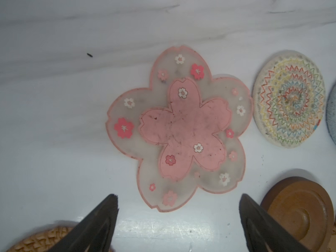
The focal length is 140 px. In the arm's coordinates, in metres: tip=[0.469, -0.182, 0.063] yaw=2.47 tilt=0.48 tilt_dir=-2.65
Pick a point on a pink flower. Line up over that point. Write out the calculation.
Pink flower: pixel (181, 128)
Spot straight below the gripper: (166, 174)
Offset right in the picture ≈ 0.016 m
Offset up in the picture ≈ 0.044 m
Picture right, in the arm's axes = (cos(yaw), sin(yaw)) = (cos(2.47), sin(2.47)) = (-0.783, 0.622)
Picture up, in the arm's axes = (-sin(yaw), cos(yaw)) = (-0.622, -0.783)
Move = offset right * picture right + offset up * picture up = 0.016 * (-0.783, 0.622) + 0.044 * (-0.622, -0.783) = (-0.040, -0.024) m
New position = tip + move = (0.469, -0.182) + (-0.040, -0.024) = (0.429, -0.206) m
Distance to move = sqrt((-0.040)^2 + (-0.024)^2) = 0.047 m
Lined up to begin with (within 0.02 m)? 0.047 >= 0.02, so no
